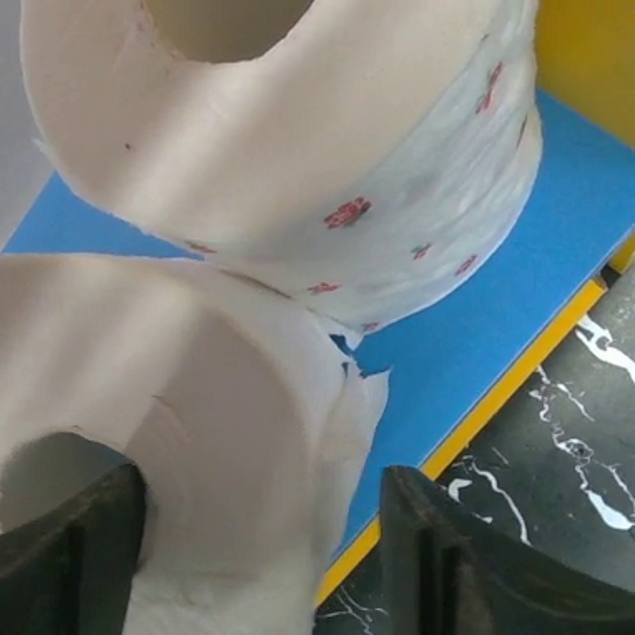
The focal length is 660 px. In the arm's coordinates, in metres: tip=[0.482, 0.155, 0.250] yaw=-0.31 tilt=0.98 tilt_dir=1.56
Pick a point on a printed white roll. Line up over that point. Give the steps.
Printed white roll: pixel (177, 364)
Going straight down, the gripper lands at: (263, 478)
Gap right in the image ~ -0.011 m
Gap up in the image ~ 0.025 m
Image right, in the arm's axes = (cos(yaw), sin(yaw)) = (cos(-0.31), sin(-0.31)) = (0.952, -0.305)
Image up, in the arm's axes = (-sin(yaw), cos(yaw)) = (0.305, 0.952)
Move = gap right * image right + gap up * image up = -0.011 * (0.952, -0.305) + 0.025 * (0.305, 0.952) = (-0.003, 0.027) m
Target = tip + move = (0.482, 0.155) + (-0.003, 0.027) = (0.479, 0.182) m
Length of the move = sqrt((-0.003)**2 + 0.027**2) = 0.027 m
Already lined up (within 0.02 m)? 0.027 >= 0.02, so no
